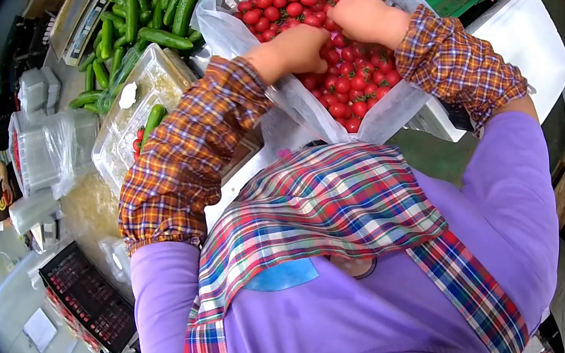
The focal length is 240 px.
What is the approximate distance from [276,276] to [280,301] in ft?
0.063

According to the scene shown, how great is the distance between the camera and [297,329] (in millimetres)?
141

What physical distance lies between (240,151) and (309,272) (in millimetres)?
349

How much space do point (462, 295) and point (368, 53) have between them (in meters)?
0.379

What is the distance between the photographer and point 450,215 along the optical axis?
15.8cm

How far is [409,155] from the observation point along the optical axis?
3.825 feet

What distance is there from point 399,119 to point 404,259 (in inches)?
8.19

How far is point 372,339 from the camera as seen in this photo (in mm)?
121

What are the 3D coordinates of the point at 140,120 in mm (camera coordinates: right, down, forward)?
(-299, -114, 414)

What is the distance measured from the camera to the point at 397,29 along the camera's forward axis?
22.0 cm

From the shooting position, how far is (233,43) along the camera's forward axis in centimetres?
30.3

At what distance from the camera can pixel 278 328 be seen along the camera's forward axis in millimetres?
141

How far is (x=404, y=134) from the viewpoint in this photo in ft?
3.681

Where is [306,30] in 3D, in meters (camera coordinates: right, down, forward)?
(0.027, -0.203, 0.278)

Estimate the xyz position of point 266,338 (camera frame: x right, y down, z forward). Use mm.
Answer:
(-15, 113, 136)

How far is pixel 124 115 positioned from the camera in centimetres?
40.8
